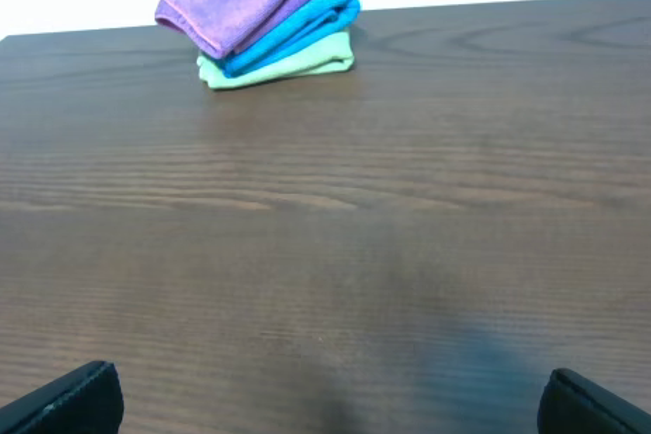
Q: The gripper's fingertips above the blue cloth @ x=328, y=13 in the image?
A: no
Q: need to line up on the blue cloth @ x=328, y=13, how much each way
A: right by 1 millimeter and up by 64 millimeters
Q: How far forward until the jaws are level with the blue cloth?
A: 420 millimeters
